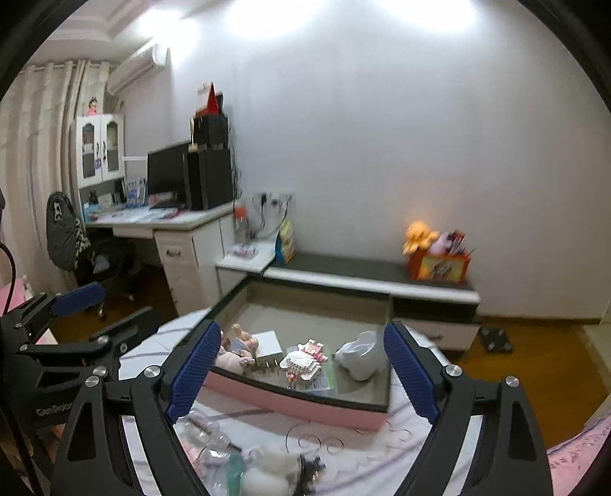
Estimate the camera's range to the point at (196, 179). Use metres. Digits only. 1.14
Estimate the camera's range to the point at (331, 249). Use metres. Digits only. 1.42
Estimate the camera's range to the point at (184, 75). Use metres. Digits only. 1.21
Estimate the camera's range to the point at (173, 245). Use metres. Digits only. 1.10
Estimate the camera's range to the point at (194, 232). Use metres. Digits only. 1.07
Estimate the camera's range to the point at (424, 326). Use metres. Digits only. 1.02
